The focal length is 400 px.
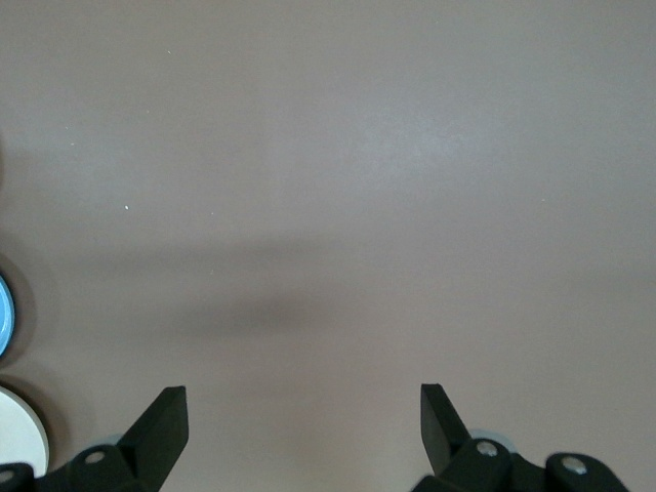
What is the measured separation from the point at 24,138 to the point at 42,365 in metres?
0.322

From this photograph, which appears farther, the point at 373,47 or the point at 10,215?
the point at 10,215

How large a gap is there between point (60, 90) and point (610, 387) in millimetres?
855

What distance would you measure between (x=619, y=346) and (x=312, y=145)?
0.508m

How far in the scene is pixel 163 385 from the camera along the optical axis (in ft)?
1.884

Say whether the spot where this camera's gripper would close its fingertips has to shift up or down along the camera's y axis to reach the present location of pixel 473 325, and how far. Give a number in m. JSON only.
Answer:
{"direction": "down", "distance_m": 0.048}

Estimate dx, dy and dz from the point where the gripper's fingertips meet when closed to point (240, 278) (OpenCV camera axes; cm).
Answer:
(-11.4, -1.7, 38.4)

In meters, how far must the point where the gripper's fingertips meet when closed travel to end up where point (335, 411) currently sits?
0.447

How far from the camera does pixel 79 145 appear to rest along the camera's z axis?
20.72 inches

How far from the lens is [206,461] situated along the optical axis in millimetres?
590

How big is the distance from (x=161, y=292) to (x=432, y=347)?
38.7 cm

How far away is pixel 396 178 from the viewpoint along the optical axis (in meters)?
0.522

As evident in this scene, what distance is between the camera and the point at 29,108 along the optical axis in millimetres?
521

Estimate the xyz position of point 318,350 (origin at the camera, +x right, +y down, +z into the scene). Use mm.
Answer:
(-17, 145, 560)

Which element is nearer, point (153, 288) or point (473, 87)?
point (473, 87)

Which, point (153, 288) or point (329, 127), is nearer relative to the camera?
point (329, 127)

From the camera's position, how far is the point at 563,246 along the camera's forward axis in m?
0.529

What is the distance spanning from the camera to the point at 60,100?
20.42 inches

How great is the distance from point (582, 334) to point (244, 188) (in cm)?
50.7

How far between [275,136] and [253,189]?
0.074 meters

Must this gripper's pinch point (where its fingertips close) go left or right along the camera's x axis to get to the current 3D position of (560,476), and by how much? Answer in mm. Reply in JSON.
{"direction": "right", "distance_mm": 65}

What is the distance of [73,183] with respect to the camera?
53.4 cm

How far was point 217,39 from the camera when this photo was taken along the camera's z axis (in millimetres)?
502

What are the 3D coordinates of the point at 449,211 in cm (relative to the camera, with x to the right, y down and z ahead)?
(15.8, -4.8, 52.6)

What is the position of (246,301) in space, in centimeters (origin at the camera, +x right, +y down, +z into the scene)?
(-11.7, 7.5, 55.2)
